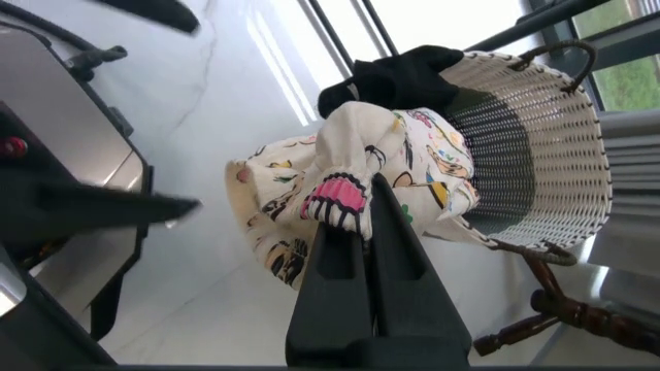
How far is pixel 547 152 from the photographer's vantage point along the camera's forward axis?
2.451ft

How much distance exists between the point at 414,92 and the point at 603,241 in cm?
124.1

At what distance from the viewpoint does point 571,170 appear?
717 mm

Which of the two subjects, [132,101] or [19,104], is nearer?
[19,104]

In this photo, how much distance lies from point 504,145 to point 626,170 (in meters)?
0.501

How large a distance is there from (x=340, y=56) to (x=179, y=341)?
0.852 metres

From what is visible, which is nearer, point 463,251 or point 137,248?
point 137,248

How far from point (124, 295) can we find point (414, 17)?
3.587 feet

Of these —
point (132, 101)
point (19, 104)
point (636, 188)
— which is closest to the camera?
point (19, 104)

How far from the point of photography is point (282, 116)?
88.3cm

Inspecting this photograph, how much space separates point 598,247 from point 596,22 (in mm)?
810

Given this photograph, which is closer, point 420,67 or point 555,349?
point 420,67

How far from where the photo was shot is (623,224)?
110.0 cm

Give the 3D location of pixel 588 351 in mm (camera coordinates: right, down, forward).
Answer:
(926, 588, 1178)

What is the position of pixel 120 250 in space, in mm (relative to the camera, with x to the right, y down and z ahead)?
(-342, 104, 541)

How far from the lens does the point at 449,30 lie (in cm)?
107.0

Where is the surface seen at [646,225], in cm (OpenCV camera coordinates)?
(100.6, 12.0, 104.7)

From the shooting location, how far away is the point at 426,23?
3.401 ft

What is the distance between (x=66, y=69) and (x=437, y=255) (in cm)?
101.9

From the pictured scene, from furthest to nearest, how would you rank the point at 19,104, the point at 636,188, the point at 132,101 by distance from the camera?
the point at 636,188, the point at 132,101, the point at 19,104

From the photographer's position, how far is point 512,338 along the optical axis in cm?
107.8

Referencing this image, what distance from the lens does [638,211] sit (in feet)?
3.387

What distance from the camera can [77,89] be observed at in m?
0.504
